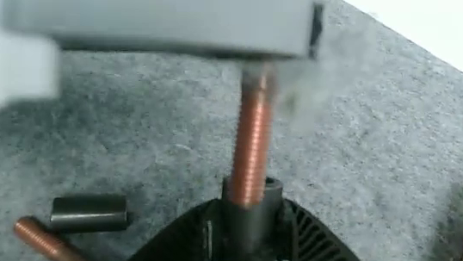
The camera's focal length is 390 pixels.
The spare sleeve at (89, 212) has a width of 1.8 cm.
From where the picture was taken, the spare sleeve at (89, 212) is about 18.9 cm away.
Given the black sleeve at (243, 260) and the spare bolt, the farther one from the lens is the spare bolt.
